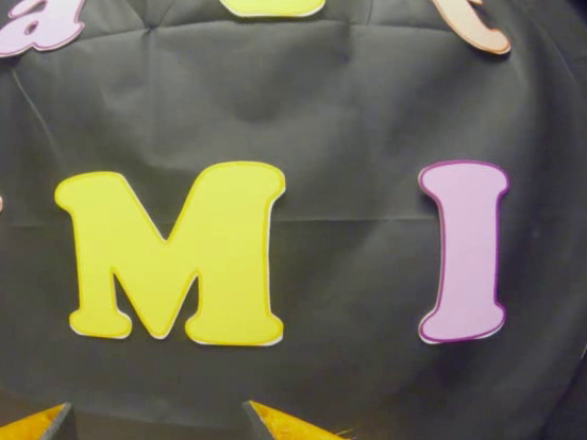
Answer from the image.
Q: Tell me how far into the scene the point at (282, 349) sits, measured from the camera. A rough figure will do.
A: I'd say 48 centimeters.
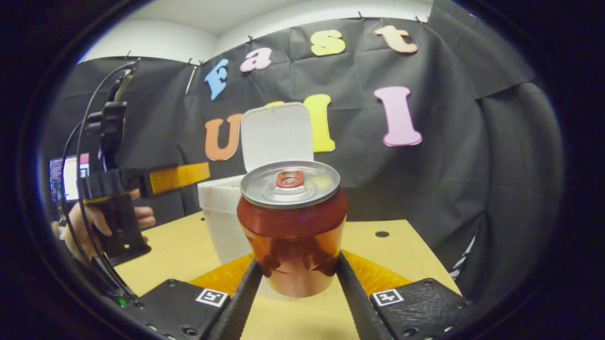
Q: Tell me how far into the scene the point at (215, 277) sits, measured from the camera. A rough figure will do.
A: I'd say 8 centimeters.
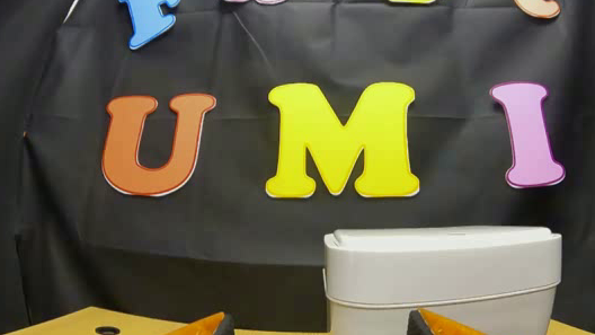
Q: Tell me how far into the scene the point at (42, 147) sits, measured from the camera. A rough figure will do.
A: I'd say 74 centimeters.
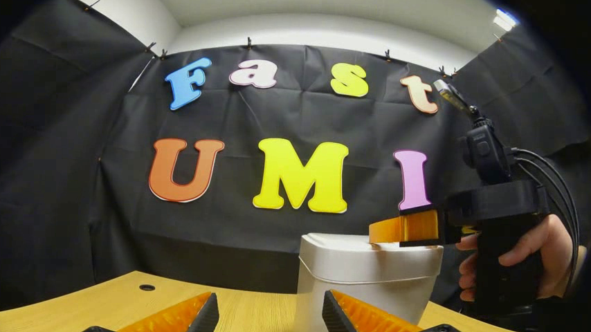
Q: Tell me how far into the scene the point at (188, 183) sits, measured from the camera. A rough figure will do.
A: I'd say 71 centimeters.
